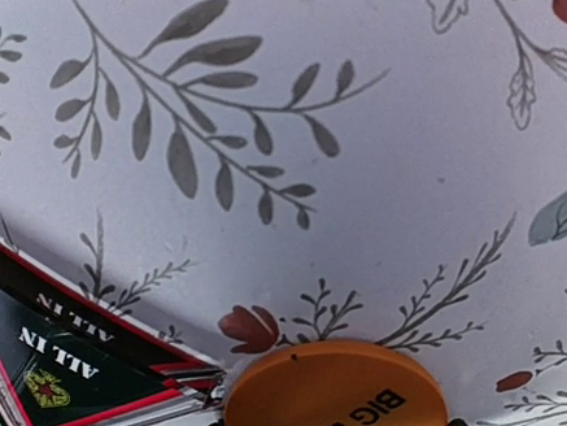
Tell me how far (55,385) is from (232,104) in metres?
0.074

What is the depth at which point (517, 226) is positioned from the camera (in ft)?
0.228

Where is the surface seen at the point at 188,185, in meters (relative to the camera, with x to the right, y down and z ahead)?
(-0.015, -0.005, 0.071)

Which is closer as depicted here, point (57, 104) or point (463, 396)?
point (57, 104)

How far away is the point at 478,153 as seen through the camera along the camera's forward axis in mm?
65

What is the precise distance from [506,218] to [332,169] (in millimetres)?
31

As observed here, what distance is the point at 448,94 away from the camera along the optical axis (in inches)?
2.43

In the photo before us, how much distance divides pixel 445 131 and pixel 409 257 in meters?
0.023

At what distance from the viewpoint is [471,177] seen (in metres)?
0.067

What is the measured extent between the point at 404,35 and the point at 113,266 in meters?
0.064

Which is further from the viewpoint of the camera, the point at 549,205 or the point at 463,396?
the point at 463,396

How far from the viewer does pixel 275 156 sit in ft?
0.223

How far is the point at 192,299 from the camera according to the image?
0.264 ft

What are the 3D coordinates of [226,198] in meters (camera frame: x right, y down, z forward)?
(-0.009, -0.002, 0.071)

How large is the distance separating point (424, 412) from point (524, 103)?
0.208 ft

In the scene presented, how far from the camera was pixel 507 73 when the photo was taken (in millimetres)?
59

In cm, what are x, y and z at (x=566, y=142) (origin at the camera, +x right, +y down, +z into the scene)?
(4.7, -1.2, 6.2)

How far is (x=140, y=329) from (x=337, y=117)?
0.056 m

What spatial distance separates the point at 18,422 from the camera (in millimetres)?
94

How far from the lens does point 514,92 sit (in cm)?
6.0
